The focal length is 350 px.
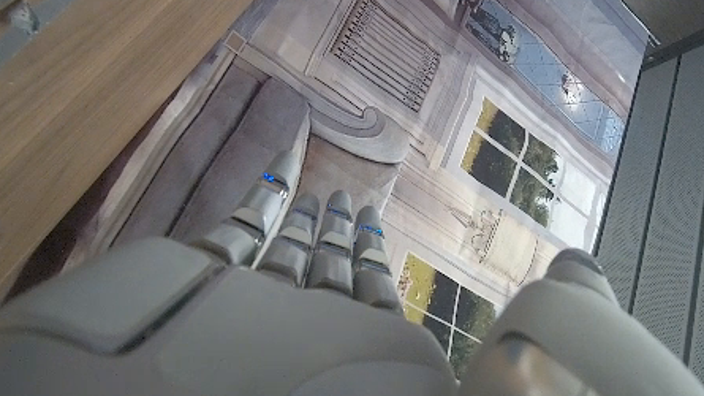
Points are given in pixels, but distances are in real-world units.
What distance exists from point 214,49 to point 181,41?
10.5 cm

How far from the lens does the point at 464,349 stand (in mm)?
585

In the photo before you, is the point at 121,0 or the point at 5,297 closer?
the point at 121,0

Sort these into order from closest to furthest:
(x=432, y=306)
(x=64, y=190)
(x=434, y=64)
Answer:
1. (x=64, y=190)
2. (x=432, y=306)
3. (x=434, y=64)

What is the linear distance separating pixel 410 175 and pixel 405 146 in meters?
0.048

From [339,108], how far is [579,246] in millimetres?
597

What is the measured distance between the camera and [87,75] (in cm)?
32.1

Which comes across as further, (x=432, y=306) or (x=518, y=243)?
(x=518, y=243)

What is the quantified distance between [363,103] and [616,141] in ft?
2.260

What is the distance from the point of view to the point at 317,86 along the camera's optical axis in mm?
586

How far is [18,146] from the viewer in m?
0.299

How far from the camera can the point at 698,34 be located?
1.695m

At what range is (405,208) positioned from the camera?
613 millimetres

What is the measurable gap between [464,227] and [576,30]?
59.2 cm

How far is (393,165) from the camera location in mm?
613

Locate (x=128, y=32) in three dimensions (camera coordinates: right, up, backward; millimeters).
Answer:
(-197, 136, -337)

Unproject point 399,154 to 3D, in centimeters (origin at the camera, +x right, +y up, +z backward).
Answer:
(8.7, 7.1, -61.8)

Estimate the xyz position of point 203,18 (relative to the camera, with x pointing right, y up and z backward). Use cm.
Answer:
(-17.9, 20.3, -45.3)

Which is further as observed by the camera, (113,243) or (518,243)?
(518,243)

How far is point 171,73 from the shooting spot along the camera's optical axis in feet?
1.527

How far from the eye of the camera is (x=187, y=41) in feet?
1.490

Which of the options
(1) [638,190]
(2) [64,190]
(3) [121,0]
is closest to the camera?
(3) [121,0]

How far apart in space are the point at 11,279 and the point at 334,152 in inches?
16.12
